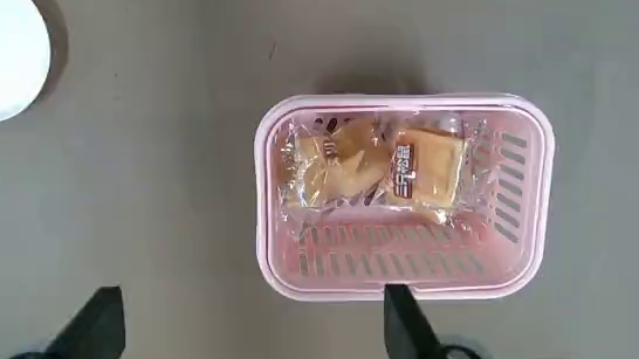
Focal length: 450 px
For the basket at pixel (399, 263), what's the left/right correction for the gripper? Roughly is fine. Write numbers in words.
Right thirteen centimetres.

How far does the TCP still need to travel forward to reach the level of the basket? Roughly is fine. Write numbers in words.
Thirty-two centimetres.

